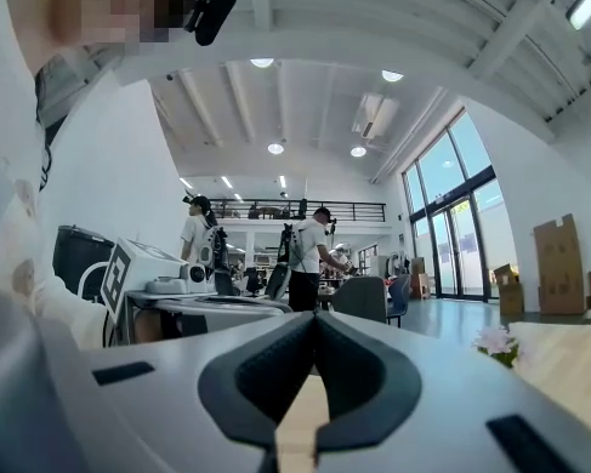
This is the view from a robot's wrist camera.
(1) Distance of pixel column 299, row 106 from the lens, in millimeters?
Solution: 4885
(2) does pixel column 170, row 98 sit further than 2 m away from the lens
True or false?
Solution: true
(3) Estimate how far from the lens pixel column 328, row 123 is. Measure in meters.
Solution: 5.284
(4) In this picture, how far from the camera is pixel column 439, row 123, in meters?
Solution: 3.347
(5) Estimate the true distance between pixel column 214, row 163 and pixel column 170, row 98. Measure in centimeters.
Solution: 291.5
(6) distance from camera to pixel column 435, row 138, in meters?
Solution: 3.863
